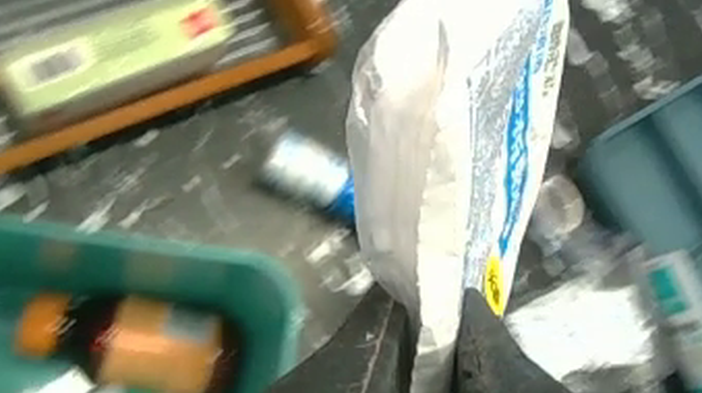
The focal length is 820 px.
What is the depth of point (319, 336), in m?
0.465
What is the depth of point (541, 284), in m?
0.533
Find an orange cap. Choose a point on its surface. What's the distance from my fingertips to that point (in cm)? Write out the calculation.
Where the fingertips would meet: at (428, 299), depth ≈ 14.9 cm
Orange cap: at (42, 319), depth ≈ 37.8 cm
Ahead = object depth − fingertip depth = 37.8 − 14.9 = 22.9 cm
Right of the fingertips ≈ -18.3 cm
Down from the fingertips ≈ 3.9 cm
Total distance = √(ahead² + right² + down²) = √(22.9² + (-18.3)² + 3.9²) = 29.6 cm
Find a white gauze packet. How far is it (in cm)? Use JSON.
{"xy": [456, 77], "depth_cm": 9.8}
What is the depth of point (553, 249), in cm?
54.5
